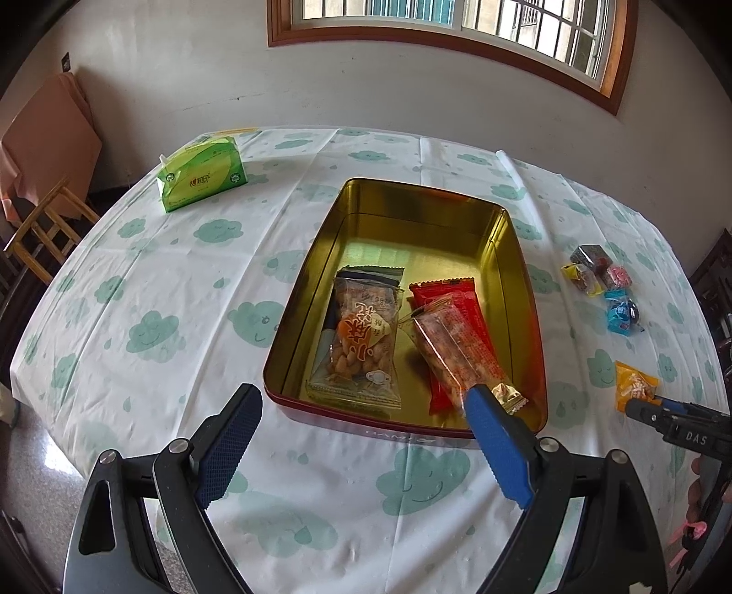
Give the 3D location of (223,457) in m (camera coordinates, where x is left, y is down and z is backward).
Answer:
(0.044, 0.046, -0.072)

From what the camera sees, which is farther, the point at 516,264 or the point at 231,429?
the point at 516,264

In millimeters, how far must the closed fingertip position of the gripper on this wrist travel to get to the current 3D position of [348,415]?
23

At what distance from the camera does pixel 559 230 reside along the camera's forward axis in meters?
0.34

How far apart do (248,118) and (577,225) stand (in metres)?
1.38

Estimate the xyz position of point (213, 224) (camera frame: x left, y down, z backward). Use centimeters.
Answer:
(18.7, -10.7, -30.4)

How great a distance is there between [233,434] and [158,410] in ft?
0.53

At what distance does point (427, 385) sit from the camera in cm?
20.3

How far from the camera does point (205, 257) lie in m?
0.27

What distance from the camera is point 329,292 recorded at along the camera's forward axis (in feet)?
0.81

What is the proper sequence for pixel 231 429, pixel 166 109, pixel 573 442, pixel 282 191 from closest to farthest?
pixel 231 429
pixel 573 442
pixel 282 191
pixel 166 109

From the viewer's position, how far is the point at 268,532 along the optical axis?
134 mm

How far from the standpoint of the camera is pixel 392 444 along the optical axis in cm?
17.6

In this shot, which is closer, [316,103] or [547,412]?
[547,412]

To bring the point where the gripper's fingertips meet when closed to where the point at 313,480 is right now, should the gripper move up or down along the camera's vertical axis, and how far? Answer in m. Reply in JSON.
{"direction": "down", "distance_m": 0.076}

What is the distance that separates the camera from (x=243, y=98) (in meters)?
0.95

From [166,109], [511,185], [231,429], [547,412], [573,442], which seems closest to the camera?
[231,429]

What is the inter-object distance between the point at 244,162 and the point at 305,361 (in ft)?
1.28

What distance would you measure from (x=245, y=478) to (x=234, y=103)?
1.48 metres

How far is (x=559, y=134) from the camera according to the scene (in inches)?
32.52

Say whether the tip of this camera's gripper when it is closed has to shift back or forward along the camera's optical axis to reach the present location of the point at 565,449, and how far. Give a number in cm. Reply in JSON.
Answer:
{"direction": "back", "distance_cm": 6.8}

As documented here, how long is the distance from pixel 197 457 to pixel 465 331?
0.584ft

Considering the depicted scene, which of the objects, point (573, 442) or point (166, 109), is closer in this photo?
point (573, 442)

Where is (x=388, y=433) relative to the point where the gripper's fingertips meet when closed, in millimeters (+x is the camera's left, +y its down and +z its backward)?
(-16, 49, -49)

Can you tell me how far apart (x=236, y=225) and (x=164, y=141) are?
1.59m

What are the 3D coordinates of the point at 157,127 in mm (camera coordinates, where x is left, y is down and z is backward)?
(1209, -1071, -1040)

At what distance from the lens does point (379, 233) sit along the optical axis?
296 mm
